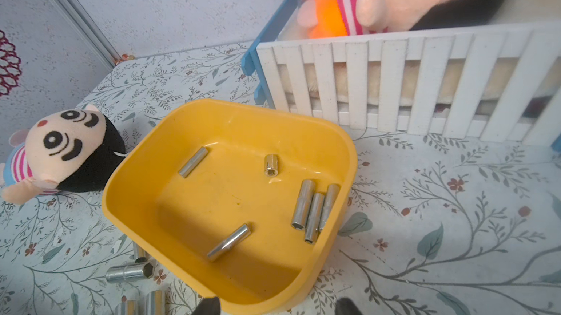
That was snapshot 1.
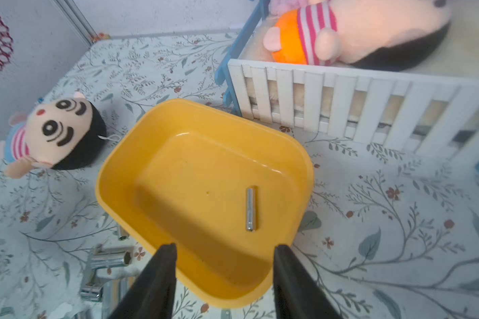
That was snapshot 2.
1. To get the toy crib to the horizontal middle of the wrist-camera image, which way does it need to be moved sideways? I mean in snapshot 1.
left
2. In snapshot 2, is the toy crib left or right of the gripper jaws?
right
